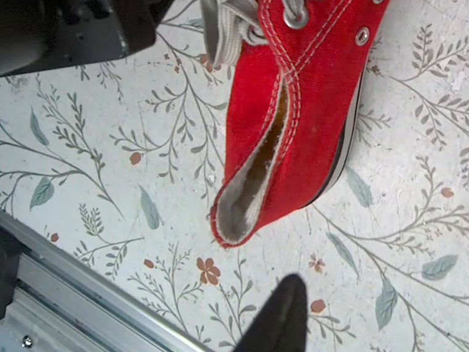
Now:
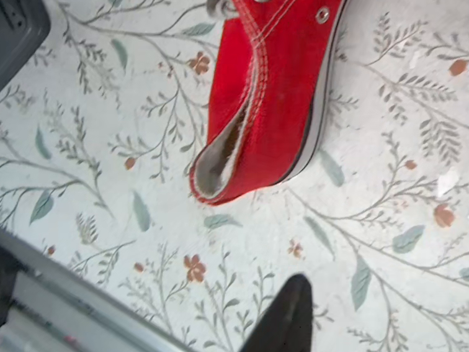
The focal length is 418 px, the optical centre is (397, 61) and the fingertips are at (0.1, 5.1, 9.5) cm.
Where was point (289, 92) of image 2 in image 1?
[321, 124]
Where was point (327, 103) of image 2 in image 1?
[356, 119]
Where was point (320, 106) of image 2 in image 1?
[350, 127]
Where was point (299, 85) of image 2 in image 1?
[332, 114]
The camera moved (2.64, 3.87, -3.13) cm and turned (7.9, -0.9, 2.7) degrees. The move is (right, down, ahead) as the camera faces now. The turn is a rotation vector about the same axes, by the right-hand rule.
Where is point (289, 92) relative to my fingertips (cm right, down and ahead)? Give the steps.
Same point in image 1: (321, 124)
Lens distortion: small
Corrected for the turn = (321, 124) rotated by (-7.9, 0.9, -2.7) degrees = (330, 188)
Disparity in y = 188 − 92 = 96 px
Pixels from centre = 188 − 61 = 127 px
Depth = (focal length × move down − pixels from centre × move ahead) / disparity = (418 × 3.87 − 127 × (-3.13)) / 96 = (1617.66 − (-397.51)) / 96 = 2015.17 / 96 = 21.0 cm
Right of the camera ≈ -5.4 cm
Down from the camera ≈ 1.4 cm
From the fingertips = (right, down, depth) − fingertips = (-5.4, 1.4, 21.0) − (0.1, 5.1, 9.5) = (-5.5, -3.7, 11.5) cm
Between the fingers? no
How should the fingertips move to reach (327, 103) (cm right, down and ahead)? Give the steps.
Same point in image 1: (356, 119)
Lens distortion: small
Corrected for the turn = (356, 119) rotated by (-7.9, 0.9, -2.7) degrees = (366, 181)
Disparity in y = 181 − 103 = 78 px
Pixels from centre = 181 − 61 = 120 px
Depth = (focal length × move down − pixels from centre × move ahead) / disparity = (418 × 3.87 − 120 × (-3.13)) / 78 = (1617.66 − (-375.6)) / 78 = 1993.26 / 78 = 25.6 cm
Right of the camera ≈ -4.3 cm
Down from the camera ≈ 2.4 cm
From the fingertips = (right, down, depth) − fingertips = (-4.3, 2.4, 25.6) − (0.1, 5.1, 9.5) = (-4.4, -2.7, 16.1) cm
Between the fingers? no
